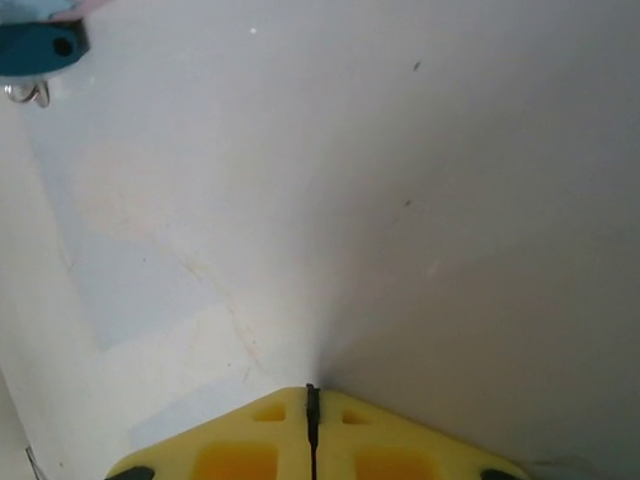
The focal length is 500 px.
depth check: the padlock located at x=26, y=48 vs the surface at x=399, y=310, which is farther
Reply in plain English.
Between the padlock located at x=26, y=48 and the surface at x=399, y=310, the object deeper in the scene is the padlock located at x=26, y=48.

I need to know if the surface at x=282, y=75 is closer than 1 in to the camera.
No.

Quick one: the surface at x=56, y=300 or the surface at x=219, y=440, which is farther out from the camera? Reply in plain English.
In terms of distance to the camera, between the surface at x=219, y=440 and the surface at x=56, y=300 the larger belongs to the surface at x=56, y=300.

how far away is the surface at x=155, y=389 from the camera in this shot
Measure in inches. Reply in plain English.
The surface at x=155, y=389 lies at roughly 6.7 in from the camera.

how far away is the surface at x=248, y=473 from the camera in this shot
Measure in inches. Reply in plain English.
From where the picture was taken, the surface at x=248, y=473 is about 2.9 in away.

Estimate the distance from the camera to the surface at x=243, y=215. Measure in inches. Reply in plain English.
Looking through the camera, the surface at x=243, y=215 is about 3.8 in away.

